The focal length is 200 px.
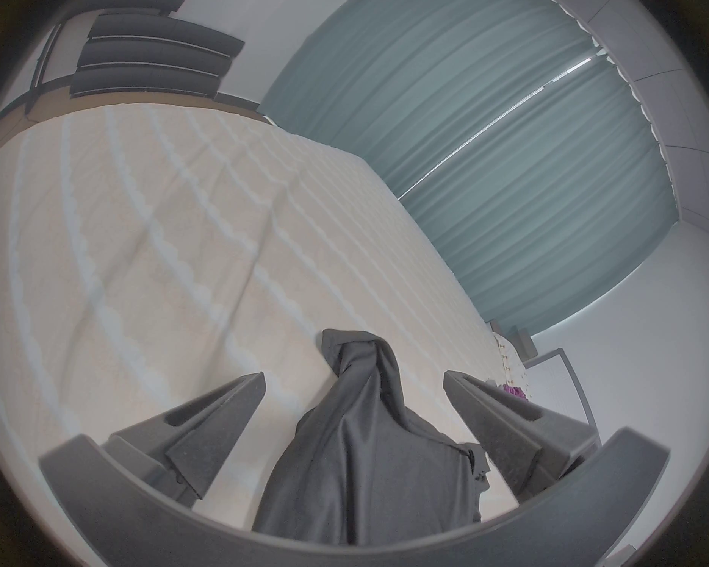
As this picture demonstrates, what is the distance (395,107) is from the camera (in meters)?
1.07

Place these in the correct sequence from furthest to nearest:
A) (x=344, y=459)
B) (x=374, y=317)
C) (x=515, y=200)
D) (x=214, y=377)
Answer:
(x=515, y=200), (x=374, y=317), (x=344, y=459), (x=214, y=377)

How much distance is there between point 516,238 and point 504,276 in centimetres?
31.3

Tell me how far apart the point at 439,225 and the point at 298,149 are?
117.3cm

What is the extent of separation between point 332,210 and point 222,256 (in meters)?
0.28

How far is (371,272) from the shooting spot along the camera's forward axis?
1.263 feet

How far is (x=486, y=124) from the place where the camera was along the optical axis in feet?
2.97

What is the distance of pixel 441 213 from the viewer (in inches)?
51.18

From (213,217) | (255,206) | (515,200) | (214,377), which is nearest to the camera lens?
(214,377)

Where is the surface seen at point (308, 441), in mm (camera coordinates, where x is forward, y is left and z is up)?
(136, 39, -133)

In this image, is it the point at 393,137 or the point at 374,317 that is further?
the point at 393,137

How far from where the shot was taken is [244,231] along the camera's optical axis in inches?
8.33

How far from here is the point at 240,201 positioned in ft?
0.75

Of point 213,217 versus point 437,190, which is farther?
point 437,190

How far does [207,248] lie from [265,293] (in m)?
0.08

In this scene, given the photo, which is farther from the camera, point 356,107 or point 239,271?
point 356,107

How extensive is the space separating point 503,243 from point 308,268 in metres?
1.52

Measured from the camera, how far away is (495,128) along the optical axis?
35.28 inches

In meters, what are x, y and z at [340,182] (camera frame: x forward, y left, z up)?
(0.551, 0.041, 0.305)

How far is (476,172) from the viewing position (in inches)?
42.74

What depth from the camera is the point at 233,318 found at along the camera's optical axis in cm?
16.0

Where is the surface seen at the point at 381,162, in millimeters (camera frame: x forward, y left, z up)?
(1289, -200, 884)

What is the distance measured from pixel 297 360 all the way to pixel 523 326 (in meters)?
2.05
